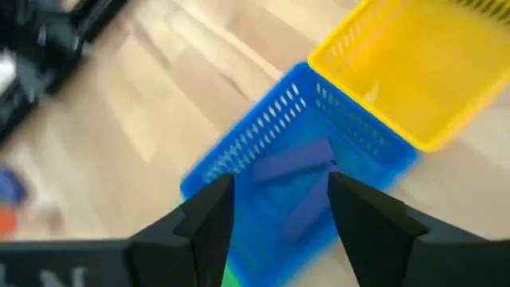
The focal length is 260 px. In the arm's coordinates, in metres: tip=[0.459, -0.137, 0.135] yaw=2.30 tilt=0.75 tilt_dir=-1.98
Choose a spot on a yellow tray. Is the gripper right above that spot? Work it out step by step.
Yellow tray: at (431, 72)
Going straight down, the gripper lands at: (319, 204)
Gap right in the picture ~ 0.106 m
Gap up in the picture ~ 0.112 m
Picture right, in the arm's axes = (cos(yaw), sin(yaw)) = (cos(2.30), sin(2.30)) = (-0.666, 0.746)
Picture up, in the arm's axes = (-sin(yaw), cos(yaw)) = (-0.746, -0.666)
Move = gap right * picture right + gap up * picture up = 0.106 * (-0.666, 0.746) + 0.112 * (-0.746, -0.666) = (-0.154, 0.004) m
New position = tip + move = (0.459, -0.137) + (-0.154, 0.004) = (0.305, -0.133) m
Distance to move = sqrt((-0.154)**2 + 0.004**2) = 0.154 m
Lined up (within 0.02 m)? 0.154 >= 0.02, so no
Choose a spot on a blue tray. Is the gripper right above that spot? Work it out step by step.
Blue tray: at (263, 127)
Going straight down, the gripper lands at: (319, 204)
Gap right in the picture ~ -0.043 m
Gap up in the picture ~ 0.069 m
Picture right, in the arm's axes = (cos(yaw), sin(yaw)) = (cos(2.30), sin(2.30)) = (-0.666, 0.746)
Picture up, in the arm's axes = (-sin(yaw), cos(yaw)) = (-0.746, -0.666)
Move = gap right * picture right + gap up * picture up = -0.043 * (-0.666, 0.746) + 0.069 * (-0.746, -0.666) = (-0.023, -0.078) m
New position = tip + move = (0.459, -0.137) + (-0.023, -0.078) = (0.436, -0.215) m
Distance to move = sqrt((-0.023)**2 + (-0.078)**2) = 0.081 m
Lined up (within 0.02 m)? 0.081 >= 0.02, so no
